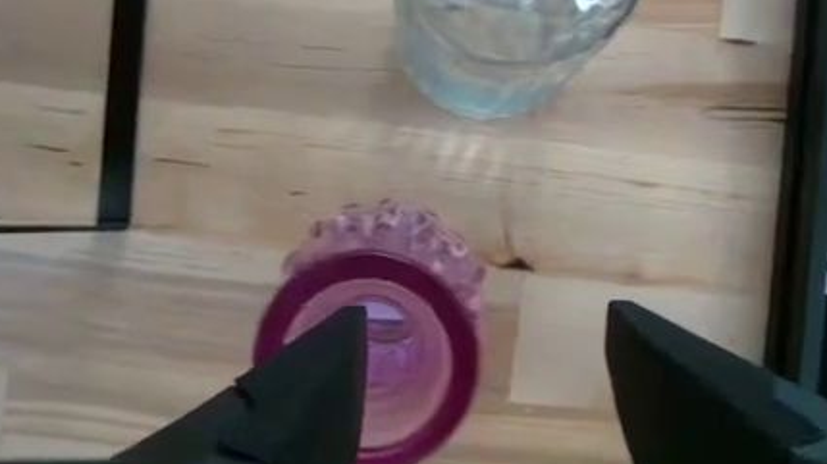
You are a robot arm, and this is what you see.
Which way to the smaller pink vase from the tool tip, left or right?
left
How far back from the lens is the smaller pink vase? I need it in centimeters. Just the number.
10.3
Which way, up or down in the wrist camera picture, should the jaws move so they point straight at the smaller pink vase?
up
